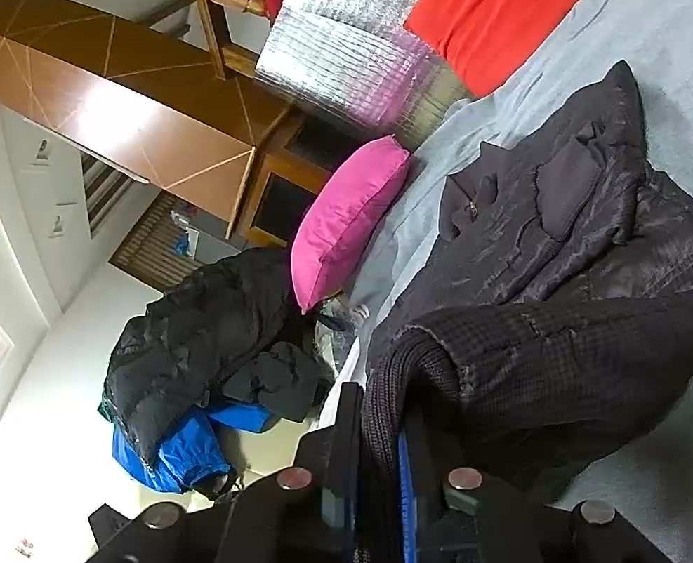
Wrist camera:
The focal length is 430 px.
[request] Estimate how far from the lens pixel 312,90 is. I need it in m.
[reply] 1.221 meters
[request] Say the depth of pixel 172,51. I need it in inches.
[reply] 50.3 inches
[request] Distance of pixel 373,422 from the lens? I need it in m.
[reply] 0.103 meters
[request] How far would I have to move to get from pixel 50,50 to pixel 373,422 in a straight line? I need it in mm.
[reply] 1698 millimeters
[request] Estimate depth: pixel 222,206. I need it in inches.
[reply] 56.9 inches
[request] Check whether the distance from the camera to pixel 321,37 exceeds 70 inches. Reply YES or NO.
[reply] NO
